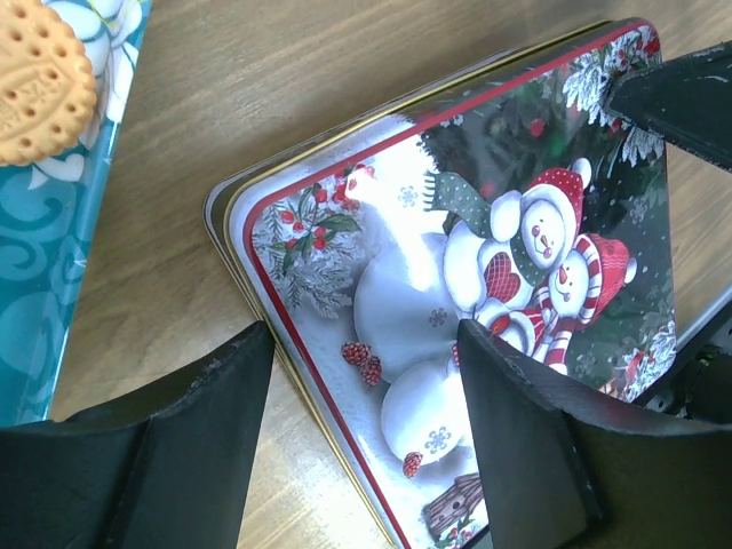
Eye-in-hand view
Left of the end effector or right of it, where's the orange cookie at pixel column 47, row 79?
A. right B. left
B.

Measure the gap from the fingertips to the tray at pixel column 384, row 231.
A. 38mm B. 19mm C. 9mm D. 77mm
A.

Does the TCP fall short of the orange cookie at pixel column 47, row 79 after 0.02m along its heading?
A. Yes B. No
A.

